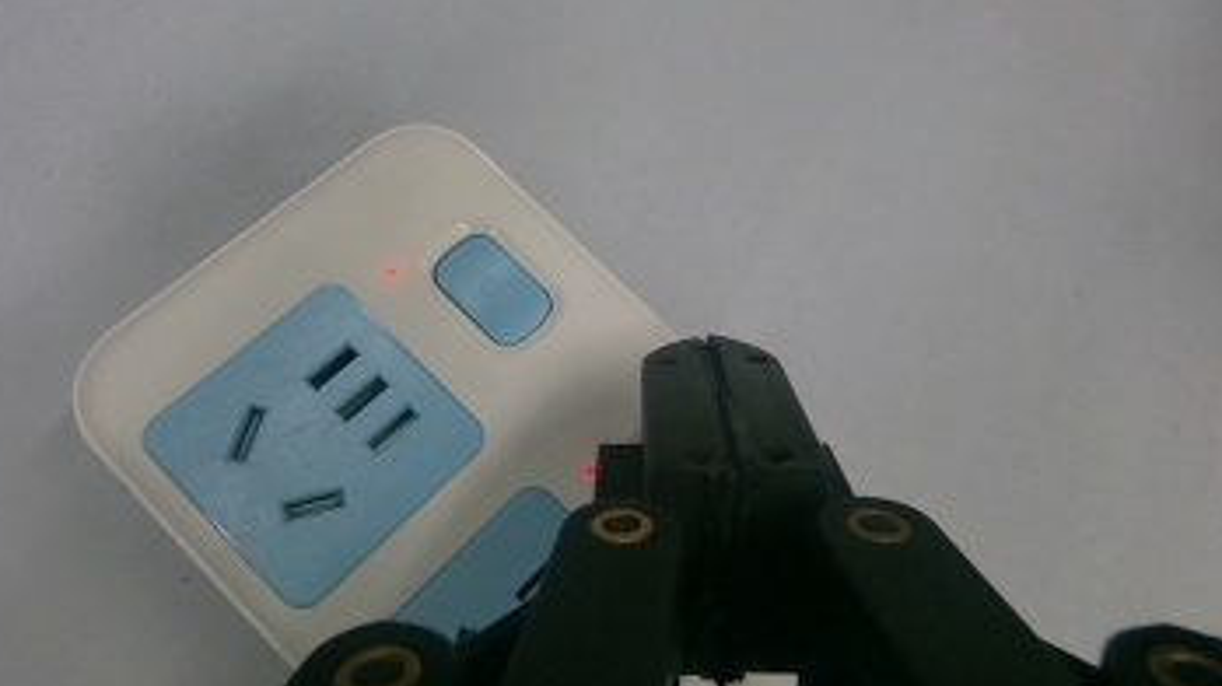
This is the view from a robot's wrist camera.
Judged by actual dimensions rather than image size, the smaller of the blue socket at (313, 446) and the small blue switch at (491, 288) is the small blue switch.
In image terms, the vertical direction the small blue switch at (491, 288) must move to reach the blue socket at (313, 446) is down.
